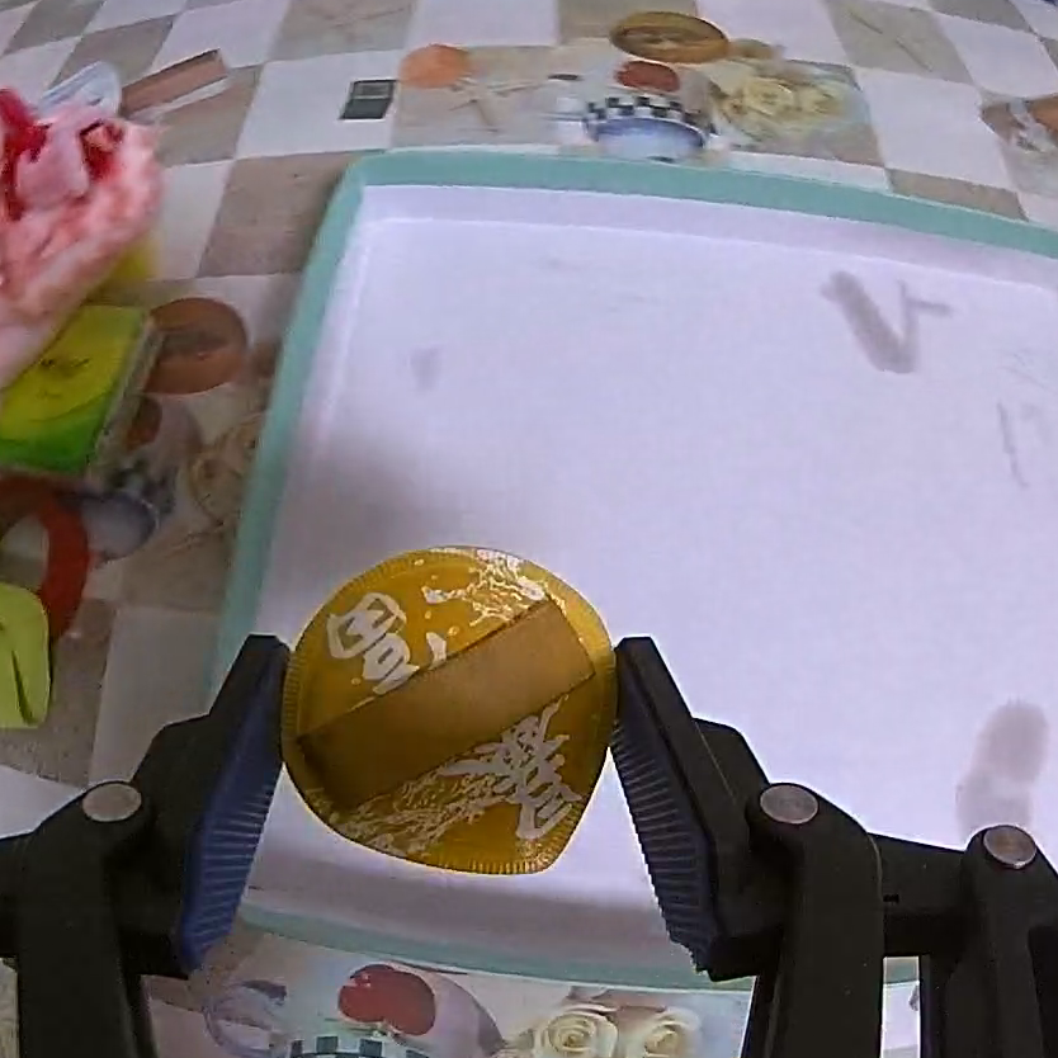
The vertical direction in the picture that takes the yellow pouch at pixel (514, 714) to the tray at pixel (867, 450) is up.
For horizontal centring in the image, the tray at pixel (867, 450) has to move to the left.
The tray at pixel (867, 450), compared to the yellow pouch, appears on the right side in the image.
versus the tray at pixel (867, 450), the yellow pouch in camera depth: closer
